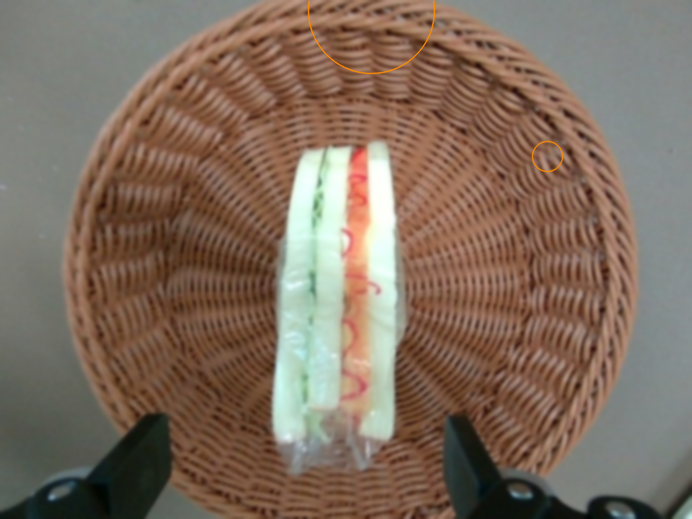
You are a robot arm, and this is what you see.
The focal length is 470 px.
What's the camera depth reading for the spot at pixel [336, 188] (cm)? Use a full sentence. The spot at pixel [336, 188] has a depth from the camera of 19.8cm.
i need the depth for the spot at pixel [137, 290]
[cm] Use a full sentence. The z-distance from the camera to the spot at pixel [137, 290] is 26.7cm.
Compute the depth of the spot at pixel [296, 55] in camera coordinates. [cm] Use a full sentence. From the lens, the spot at pixel [296, 55] is about 23.2cm away.
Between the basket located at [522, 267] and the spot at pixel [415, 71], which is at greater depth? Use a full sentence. Looking at the basket located at [522, 267] and the spot at pixel [415, 71], the one further back is the basket located at [522, 267].
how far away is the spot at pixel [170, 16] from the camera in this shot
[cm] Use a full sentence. The estimated depth of the spot at pixel [170, 16] from the camera is 26.8cm.
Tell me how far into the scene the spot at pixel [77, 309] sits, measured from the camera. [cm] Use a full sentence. The depth at the spot at pixel [77, 309] is 24.4cm.
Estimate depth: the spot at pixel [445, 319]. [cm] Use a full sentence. From the lens, the spot at pixel [445, 319] is about 27.8cm away.
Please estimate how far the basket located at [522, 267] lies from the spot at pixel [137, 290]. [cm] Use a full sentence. The distance from the basket located at [522, 267] to the spot at pixel [137, 290] is 22.5cm.
